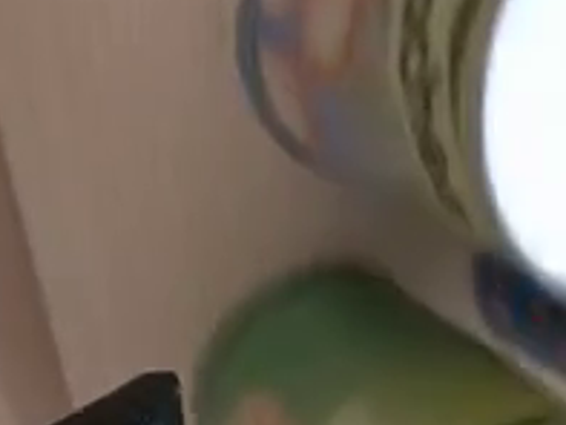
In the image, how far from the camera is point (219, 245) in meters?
0.23

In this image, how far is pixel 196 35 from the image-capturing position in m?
0.22

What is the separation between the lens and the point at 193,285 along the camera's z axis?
0.23 metres

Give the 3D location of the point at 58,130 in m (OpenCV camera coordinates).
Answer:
(-0.048, -0.018, 0.211)

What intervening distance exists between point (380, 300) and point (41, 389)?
106 mm

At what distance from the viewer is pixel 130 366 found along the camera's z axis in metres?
0.23

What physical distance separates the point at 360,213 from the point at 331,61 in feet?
0.22

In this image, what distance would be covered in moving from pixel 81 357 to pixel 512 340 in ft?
0.37

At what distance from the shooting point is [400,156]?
0.17 metres

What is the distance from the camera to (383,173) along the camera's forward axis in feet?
0.60

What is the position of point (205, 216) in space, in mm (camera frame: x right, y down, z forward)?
(-18, 1, 228)

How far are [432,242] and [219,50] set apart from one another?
81 mm

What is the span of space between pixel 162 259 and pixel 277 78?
0.168 feet

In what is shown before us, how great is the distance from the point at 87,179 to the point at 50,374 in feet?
0.26

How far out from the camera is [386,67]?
164 millimetres

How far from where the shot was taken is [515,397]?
17.6cm

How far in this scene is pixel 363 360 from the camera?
201mm

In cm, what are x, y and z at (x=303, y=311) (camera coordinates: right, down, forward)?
(0.6, 2.4, 22.6)
